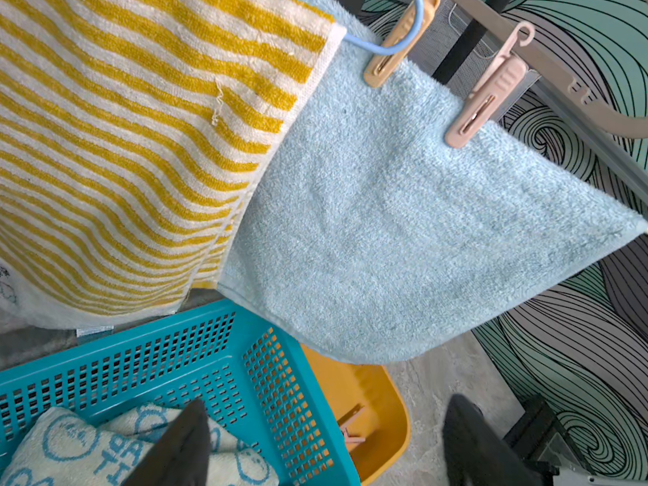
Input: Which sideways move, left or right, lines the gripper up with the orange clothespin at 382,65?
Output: right
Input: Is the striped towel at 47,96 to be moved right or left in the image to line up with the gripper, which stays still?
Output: right
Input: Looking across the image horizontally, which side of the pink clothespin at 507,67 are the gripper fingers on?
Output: left
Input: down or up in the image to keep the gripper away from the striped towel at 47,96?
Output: down
